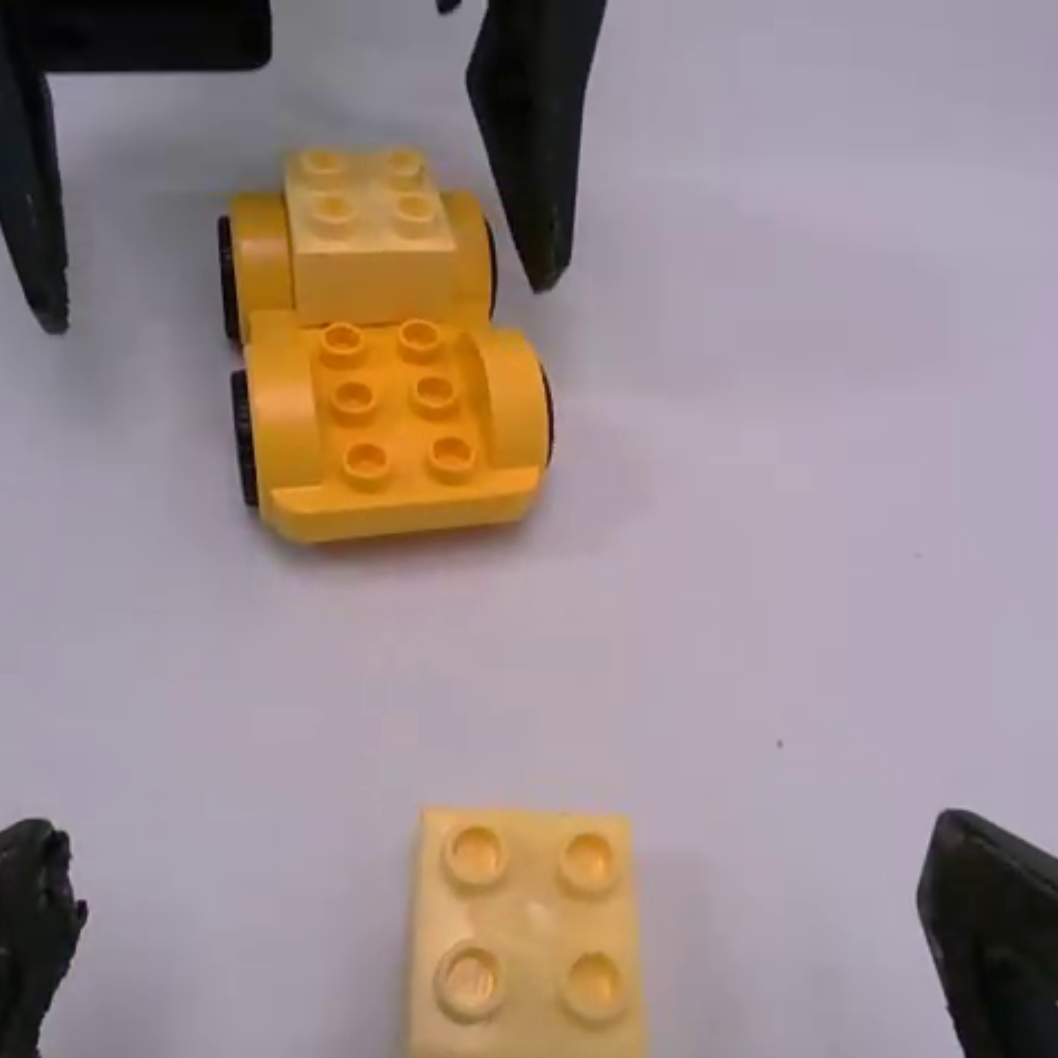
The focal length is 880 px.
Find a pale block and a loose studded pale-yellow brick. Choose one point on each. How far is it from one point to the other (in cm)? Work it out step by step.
Pale block: at (373, 266), depth ≈ 17.4 cm
Loose studded pale-yellow brick: at (532, 949), depth ≈ 12.2 cm
Difference in the image plane ≈ 11.6 cm
Depth difference = 17.4 − 12.2 = 5.2 cm
Total distance = √(difference in the image plane² + depth difference²) = √(11.6² + 5.2²) = 12.7 cm
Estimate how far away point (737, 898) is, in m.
0.15
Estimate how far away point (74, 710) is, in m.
0.15
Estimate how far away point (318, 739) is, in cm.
15.6
